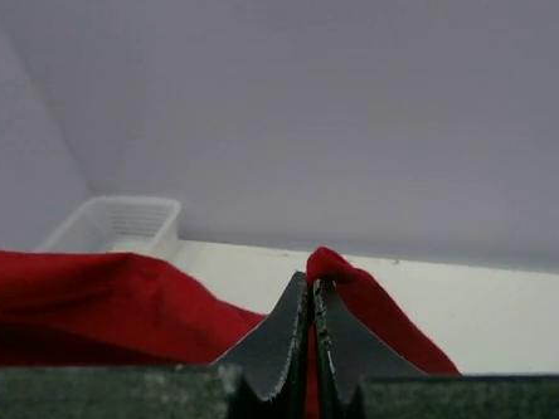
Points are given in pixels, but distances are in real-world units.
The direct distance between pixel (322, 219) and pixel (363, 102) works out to 10.8 inches.
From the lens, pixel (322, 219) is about 38.0 inches away.
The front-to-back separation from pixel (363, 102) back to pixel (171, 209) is 12.4 inches.
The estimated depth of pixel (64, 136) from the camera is 42.7 inches.
